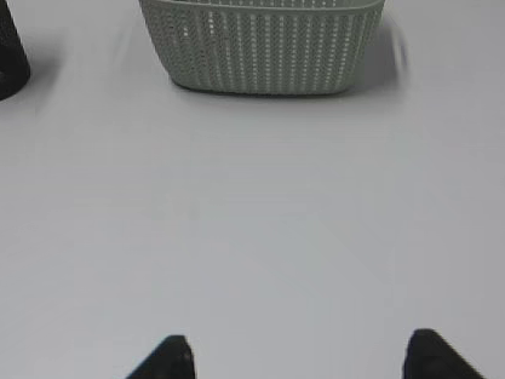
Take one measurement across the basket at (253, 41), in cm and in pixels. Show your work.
Physical span ≈ 17.1 cm
Edges: (153, 41), (368, 41)
Apparent span = 368 - 153 = 215 px
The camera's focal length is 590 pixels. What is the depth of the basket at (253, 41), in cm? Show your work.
Depth = focal length · physical span / apparent span = 590 · 17.1 / 215 = 46.9 cm
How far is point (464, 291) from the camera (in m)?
0.396
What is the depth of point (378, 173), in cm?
46.1
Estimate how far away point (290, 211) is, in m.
0.433
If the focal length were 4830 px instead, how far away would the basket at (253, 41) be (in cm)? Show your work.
Depth = focal length · physical span / apparent span = 4830 · 17.1 / 215 = 384.2 cm
